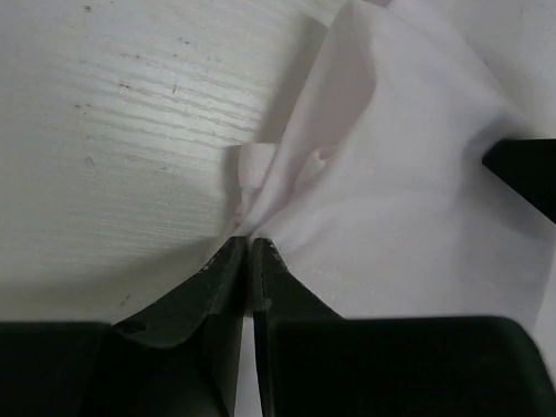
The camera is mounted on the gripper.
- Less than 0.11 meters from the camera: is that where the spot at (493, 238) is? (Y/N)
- N
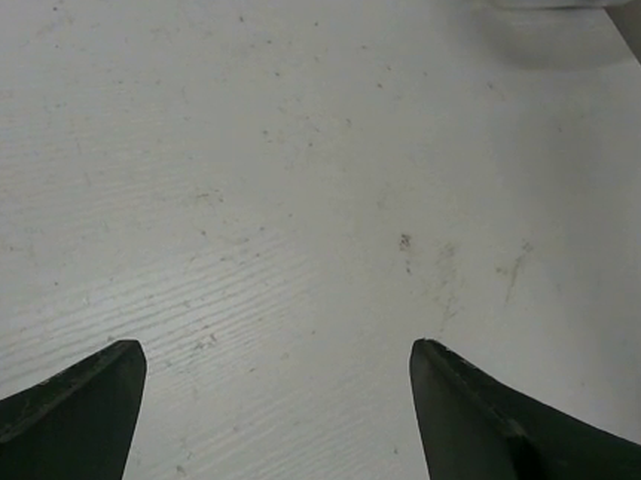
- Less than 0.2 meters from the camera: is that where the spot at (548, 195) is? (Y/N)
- N
